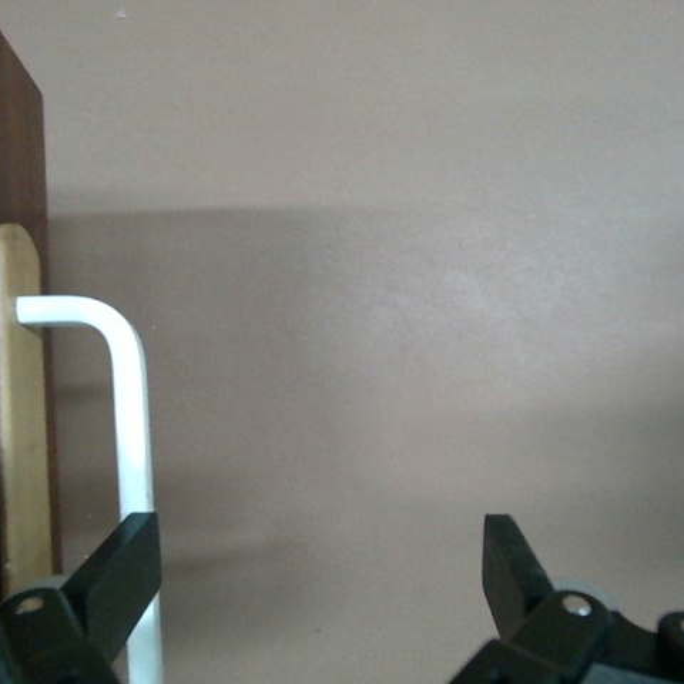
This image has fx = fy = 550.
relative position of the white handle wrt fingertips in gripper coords 7.4 cm to the left; 7.4 cm up; 1.0 cm back.
